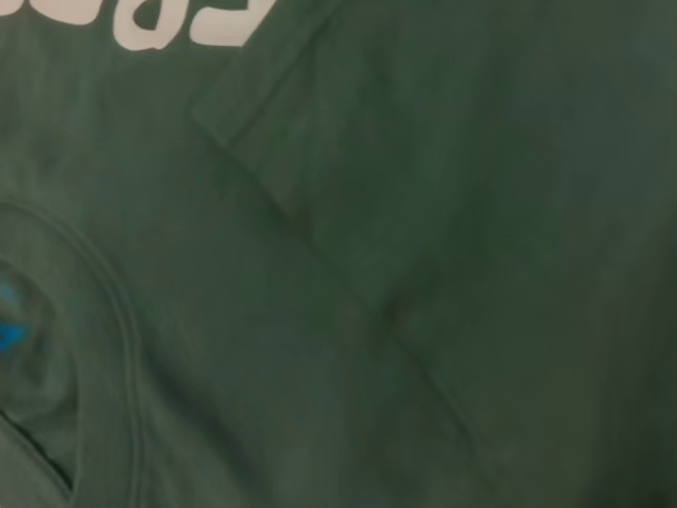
Input: Check the photo: how much farther is pixel (309, 269) than pixel (476, 461) in cm? A rough figure will do. Don't use digits.
Output: three centimetres
Input: Check the photo: how much farther is pixel (246, 289) than pixel (635, 10) in cm? A rough figure will do. Don't use digits.
Output: four centimetres
Input: What is the depth value of the folded sleeve at (462, 214) in cm? A rough figure will do. Don't use digits.
Output: twenty-two centimetres
Input: How far off is pixel (430, 277) from whoever took this picture in cm? A rough figure will do. Don't use digits.
Output: twenty-two centimetres
